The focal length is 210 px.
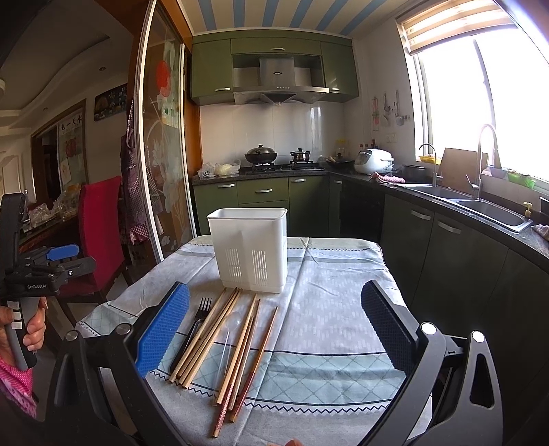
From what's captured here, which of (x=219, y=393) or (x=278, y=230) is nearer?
(x=219, y=393)

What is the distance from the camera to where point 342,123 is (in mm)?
2274

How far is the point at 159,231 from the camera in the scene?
1083 millimetres

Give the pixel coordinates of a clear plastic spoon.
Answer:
(229, 328)

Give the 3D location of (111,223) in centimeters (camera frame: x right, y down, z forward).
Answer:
(-96.9, -2.0, 100.1)

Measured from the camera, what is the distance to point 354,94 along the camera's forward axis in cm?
181.1

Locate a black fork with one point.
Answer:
[198, 319]

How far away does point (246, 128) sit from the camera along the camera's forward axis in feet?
7.110

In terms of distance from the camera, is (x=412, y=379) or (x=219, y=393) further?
(x=219, y=393)

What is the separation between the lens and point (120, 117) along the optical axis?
1.882 meters

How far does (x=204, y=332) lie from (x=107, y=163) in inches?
112.37

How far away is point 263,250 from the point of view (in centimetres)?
36.8

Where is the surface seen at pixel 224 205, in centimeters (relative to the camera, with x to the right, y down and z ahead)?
(-44.0, -19.2, 187.7)

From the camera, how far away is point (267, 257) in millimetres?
372

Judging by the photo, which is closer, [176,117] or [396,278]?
[396,278]

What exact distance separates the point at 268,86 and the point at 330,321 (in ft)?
6.523

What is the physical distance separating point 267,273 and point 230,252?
0.262 feet

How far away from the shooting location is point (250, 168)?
7.126ft

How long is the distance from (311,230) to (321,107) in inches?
58.17

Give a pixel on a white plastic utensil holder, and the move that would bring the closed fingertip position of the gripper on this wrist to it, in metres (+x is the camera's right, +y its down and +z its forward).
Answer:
(249, 249), offset (-0.043, 0.004, 0.245)
